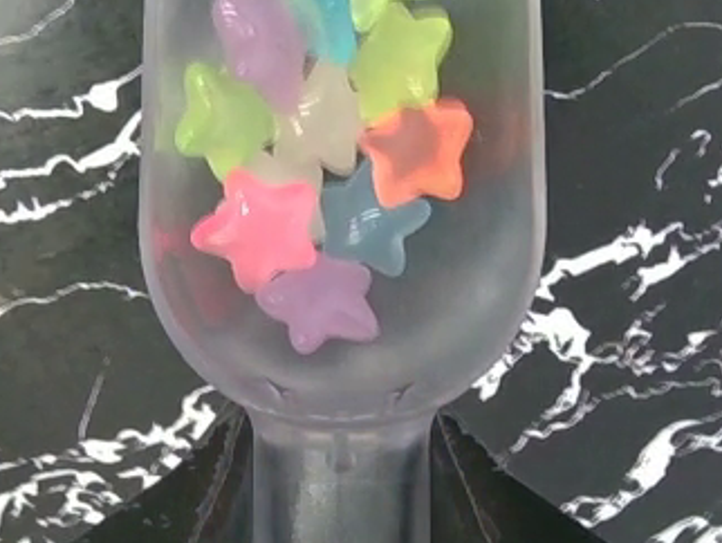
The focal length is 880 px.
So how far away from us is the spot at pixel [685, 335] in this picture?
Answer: The depth is 12.5 inches.
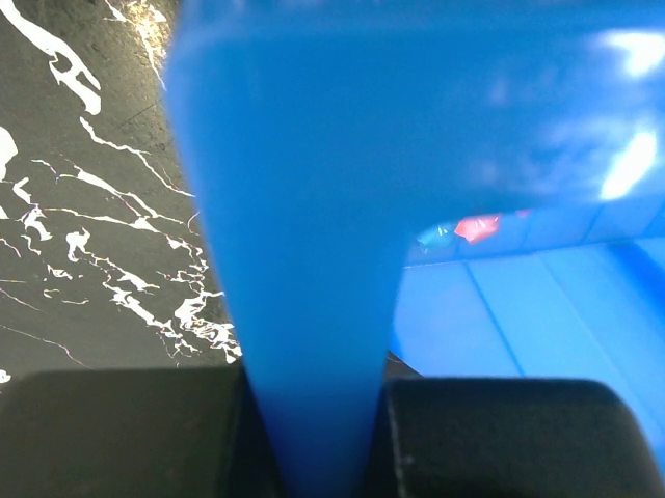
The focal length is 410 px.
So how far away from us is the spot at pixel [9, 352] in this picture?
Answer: The depth is 9.8 inches.
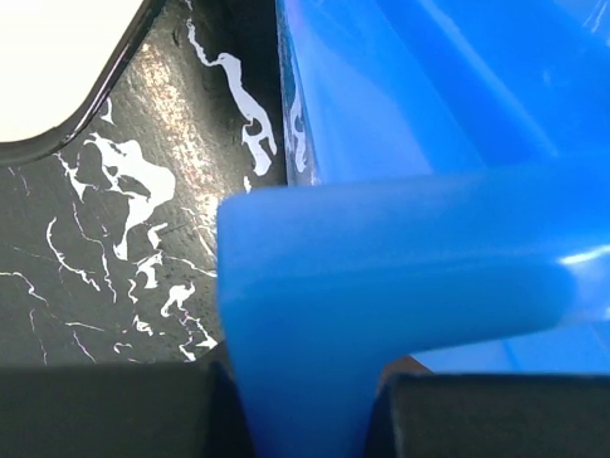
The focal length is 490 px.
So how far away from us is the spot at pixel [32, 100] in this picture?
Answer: The depth is 6.8 inches.
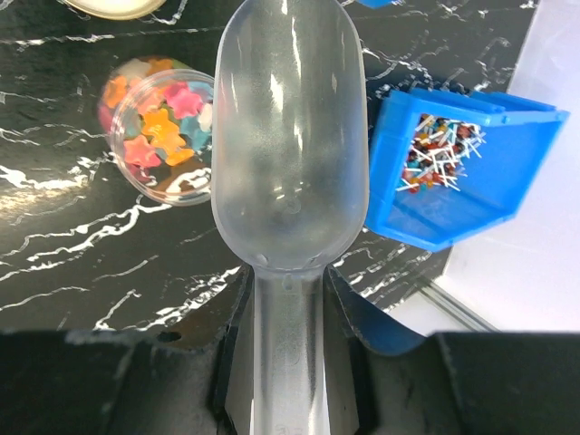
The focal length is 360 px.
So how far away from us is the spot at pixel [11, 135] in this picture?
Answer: The depth is 8.4 inches.
